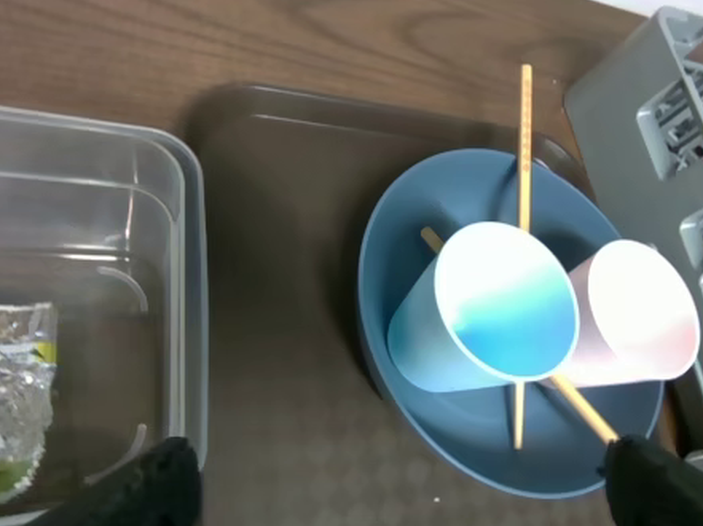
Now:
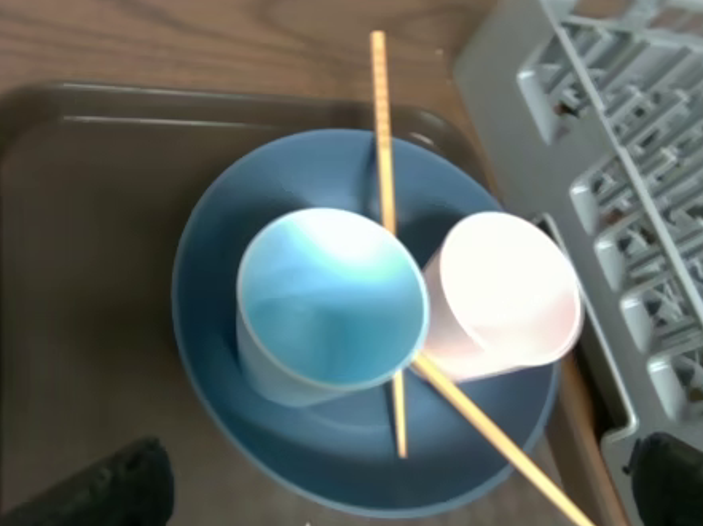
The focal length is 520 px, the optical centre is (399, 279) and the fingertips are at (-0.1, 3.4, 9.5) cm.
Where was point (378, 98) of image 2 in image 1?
[523, 125]
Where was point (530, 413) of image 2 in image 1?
[641, 421]
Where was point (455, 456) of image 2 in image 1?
[560, 454]
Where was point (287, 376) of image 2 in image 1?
[469, 363]
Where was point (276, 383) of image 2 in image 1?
[442, 368]
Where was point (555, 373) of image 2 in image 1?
[661, 391]
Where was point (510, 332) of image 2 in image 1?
[633, 348]
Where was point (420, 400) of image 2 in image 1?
[533, 402]
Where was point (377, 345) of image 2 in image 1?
[537, 346]
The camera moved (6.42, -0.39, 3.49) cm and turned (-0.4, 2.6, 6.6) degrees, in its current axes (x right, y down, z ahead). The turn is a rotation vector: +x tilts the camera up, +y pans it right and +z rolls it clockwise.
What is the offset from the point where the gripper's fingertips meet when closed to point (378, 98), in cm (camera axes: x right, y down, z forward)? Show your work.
Match in image 1: (523, 125)
Lens distortion: small
Corrected for the turn = (523, 125) rotated by (0.4, -2.6, -6.6) degrees = (480, 111)
Parallax in x = 480 - 378 = 102 px
Pixels from centre = 480 - 399 = 81 px
Depth = (focal length · move right - pixels from centre · move ahead) / parallax = (520 · 6.42 - 81 · 3.49) / 102 = (3338.4 - 282.69) / 102 = 3055.71 / 102 = 30.0 cm
Right of the camera = (x - centre x) · depth / focal length = (378 - 399) · 30.0 / 520 = -1.2 cm
Down from the camera = (y - centre y) · depth / focal length = (98 - 279) · 30.0 / 520 = -10.4 cm
From the fingertips = (right, down, depth) - fingertips = (-1.2, -10.4, 30.0) - (-0.1, 3.4, 9.5) = (-1.1, -13.8, 20.5) cm
Between the fingers? no
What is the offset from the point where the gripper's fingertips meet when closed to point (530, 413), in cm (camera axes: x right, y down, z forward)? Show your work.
Match in image 1: (641, 421)
Lens distortion: small
Corrected for the turn = (641, 421) rotated by (0.4, -2.6, -6.6) degrees = (627, 388)
Parallax in x = 627 - 530 = 97 px
Pixels from centre = 627 - 399 = 228 px
Depth = (focal length · move right - pixels from centre · move ahead) / parallax = (520 · 6.42 - 228 · 3.49) / 97 = (3338.4 - 795.72) / 97 = 2542.68 / 97 = 26.2 cm
Right of the camera = (x - centre x) · depth / focal length = (530 - 399) · 26.2 / 520 = 6.6 cm
Down from the camera = (y - centre y) · depth / focal length = (413 - 279) · 26.2 / 520 = 6.8 cm
From the fingertips = (right, down, depth) - fingertips = (6.6, 6.8, 26.2) - (-0.1, 3.4, 9.5) = (6.7, 3.4, 16.7) cm
Between the fingers? no
